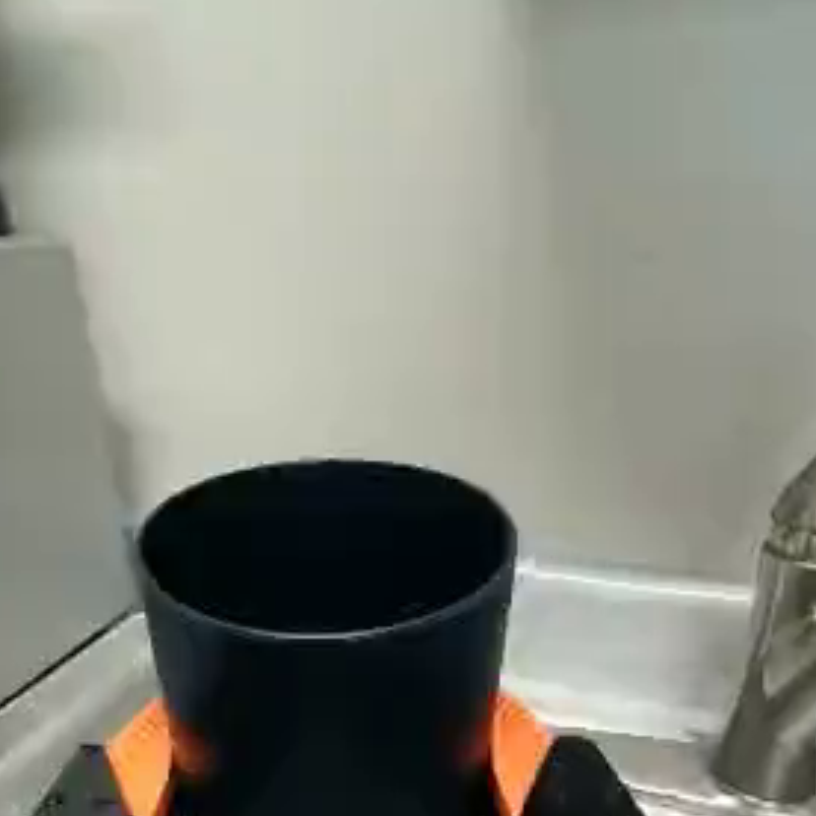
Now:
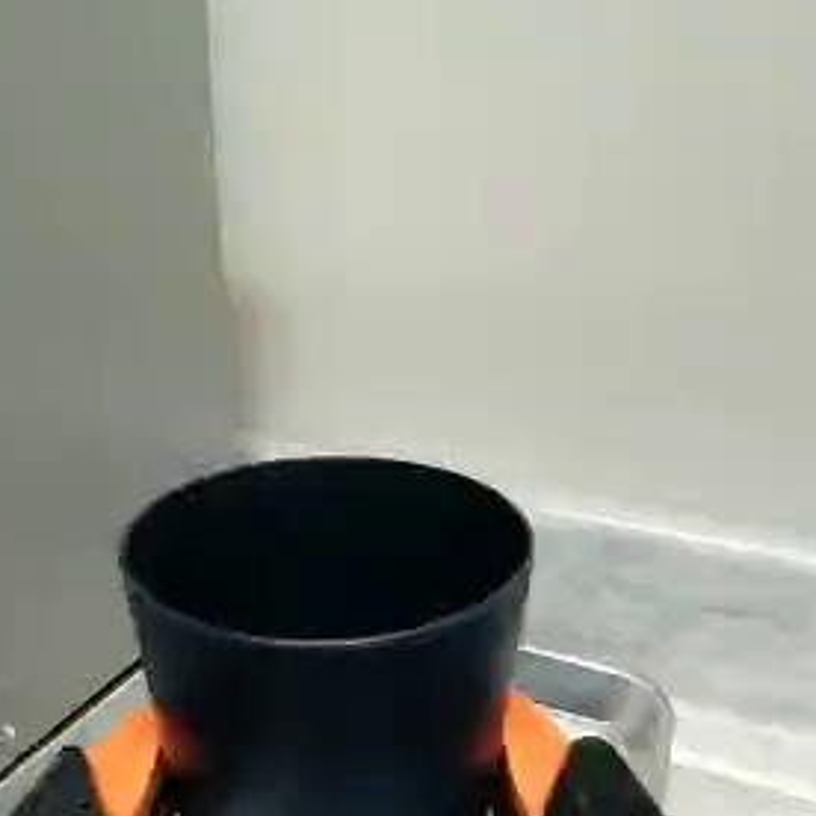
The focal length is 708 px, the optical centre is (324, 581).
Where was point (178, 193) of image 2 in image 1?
[68, 383]
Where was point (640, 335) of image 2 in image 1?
[356, 437]
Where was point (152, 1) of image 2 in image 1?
[43, 290]
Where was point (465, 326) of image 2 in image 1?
[261, 435]
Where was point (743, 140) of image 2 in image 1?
[383, 331]
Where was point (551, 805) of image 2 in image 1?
on the gripper
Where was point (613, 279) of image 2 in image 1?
[335, 406]
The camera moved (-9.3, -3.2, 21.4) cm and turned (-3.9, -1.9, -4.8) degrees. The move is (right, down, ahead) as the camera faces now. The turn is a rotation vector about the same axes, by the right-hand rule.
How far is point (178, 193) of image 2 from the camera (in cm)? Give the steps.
Same point in image 1: (68, 383)
Lens distortion: small
Without the rotation = (68, 383) rotated by (3.9, 1.9, 4.8) degrees = (108, 312)
Parallax in y = 312 − 193 = 119 px
Pixels from centre = 312 − 581 = -269 px
Depth = (focal length × move down − pixels from centre × move ahead) ÷ parallax = (708 × (-3.2) − (-269) × 21.4) ÷ 119 = (-2265.6 − (-5756.6)) ÷ 119 = 3491 ÷ 119 = 29.3 cm
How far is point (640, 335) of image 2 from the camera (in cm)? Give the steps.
Same point in image 1: (356, 437)
Lens distortion: small
Without the rotation = (356, 437) rotated by (3.9, 1.9, 4.8) degrees = (394, 390)
Parallax in x = 394 − 640 = -246 px
Pixels from centre = 394 − 324 = 70 px
Depth = (focal length × move right − pixels from centre × move ahead) ÷ parallax = (708 × (-9.3) − 70 × 21.4) ÷ (-246) = (-6584.4 − 1498) ÷ (-246) = -8082.4 ÷ (-246) = 32.9 cm
